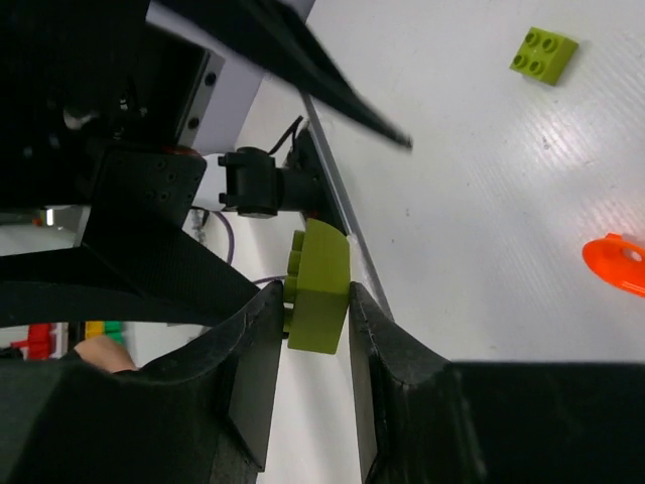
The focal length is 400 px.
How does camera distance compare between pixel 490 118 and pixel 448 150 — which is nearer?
pixel 490 118

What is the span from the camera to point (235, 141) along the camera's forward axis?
879 millimetres

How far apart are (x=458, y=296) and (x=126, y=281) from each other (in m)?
0.310

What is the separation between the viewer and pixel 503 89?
13.26 inches

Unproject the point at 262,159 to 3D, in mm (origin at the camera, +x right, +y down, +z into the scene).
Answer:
(-87, -102, 503)

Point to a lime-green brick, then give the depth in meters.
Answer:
(318, 287), 0.137 meters

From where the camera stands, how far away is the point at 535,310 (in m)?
0.314

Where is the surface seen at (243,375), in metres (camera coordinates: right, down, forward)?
(-0.017, 0.027, 0.077)

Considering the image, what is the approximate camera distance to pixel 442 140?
1.292 ft

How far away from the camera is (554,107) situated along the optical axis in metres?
0.300

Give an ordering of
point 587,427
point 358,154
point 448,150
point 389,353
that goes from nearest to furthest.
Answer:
point 587,427
point 389,353
point 448,150
point 358,154

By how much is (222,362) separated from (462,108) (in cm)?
36.4

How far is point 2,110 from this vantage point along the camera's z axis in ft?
0.381

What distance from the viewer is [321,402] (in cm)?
61.1

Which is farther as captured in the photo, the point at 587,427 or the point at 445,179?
the point at 445,179

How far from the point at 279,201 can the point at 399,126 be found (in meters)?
0.193

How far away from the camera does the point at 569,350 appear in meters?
0.293

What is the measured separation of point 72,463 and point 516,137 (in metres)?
0.358
